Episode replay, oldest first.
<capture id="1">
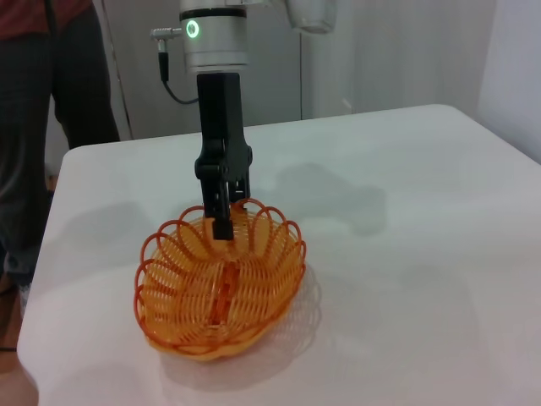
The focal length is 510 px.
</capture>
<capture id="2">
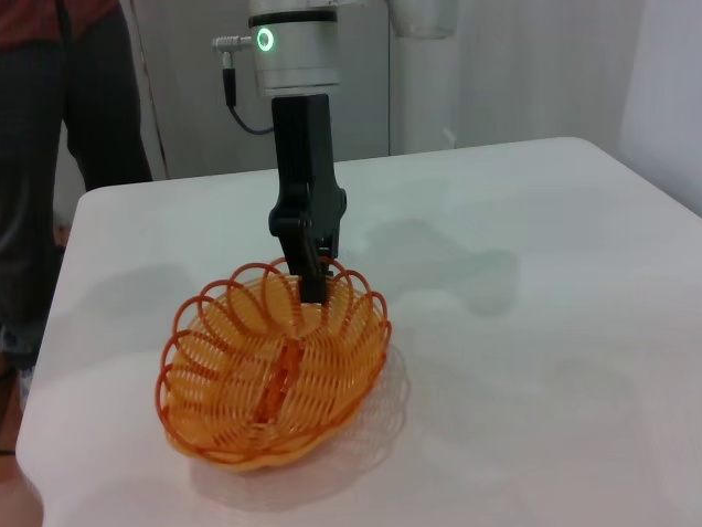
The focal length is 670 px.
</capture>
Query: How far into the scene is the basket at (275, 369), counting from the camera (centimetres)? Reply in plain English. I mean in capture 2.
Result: Along the camera's viewing axis, the basket at (275, 369) is 42.9 cm out.
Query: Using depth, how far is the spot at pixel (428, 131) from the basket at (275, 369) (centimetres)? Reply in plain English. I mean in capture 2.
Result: As the crow flies, the spot at pixel (428, 131) to the basket at (275, 369) is 134.3 cm.
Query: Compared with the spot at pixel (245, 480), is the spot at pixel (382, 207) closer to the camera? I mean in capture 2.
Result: no
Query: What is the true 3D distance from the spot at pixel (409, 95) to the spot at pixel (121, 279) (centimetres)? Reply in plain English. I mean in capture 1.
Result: The estimated distance from the spot at pixel (121, 279) to the spot at pixel (409, 95) is 80.7 cm.
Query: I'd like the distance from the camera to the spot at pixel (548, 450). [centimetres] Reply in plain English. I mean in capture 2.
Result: Looking through the camera, the spot at pixel (548, 450) is about 41.6 cm away.
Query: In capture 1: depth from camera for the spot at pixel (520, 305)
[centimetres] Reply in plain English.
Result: Looking through the camera, the spot at pixel (520, 305) is about 45.6 cm away.
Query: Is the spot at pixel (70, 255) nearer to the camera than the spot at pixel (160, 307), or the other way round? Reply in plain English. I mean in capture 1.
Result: Of the spot at pixel (160, 307) and the spot at pixel (70, 255), the lower depth value goes to the spot at pixel (160, 307).
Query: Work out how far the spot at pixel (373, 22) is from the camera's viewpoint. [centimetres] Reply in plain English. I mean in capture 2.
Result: Seen from the camera, the spot at pixel (373, 22) lies at a depth of 175.7 cm.
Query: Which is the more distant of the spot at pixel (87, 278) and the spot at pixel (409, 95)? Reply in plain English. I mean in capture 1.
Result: Looking at the spot at pixel (87, 278) and the spot at pixel (409, 95), the one further back is the spot at pixel (409, 95).
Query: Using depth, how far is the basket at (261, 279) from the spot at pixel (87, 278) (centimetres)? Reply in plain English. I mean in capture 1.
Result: The basket at (261, 279) and the spot at pixel (87, 278) are 17.0 cm apart.
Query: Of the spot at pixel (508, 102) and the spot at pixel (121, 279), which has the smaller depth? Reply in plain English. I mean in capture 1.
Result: Between the spot at pixel (508, 102) and the spot at pixel (121, 279), the one closer to the camera is the spot at pixel (121, 279).
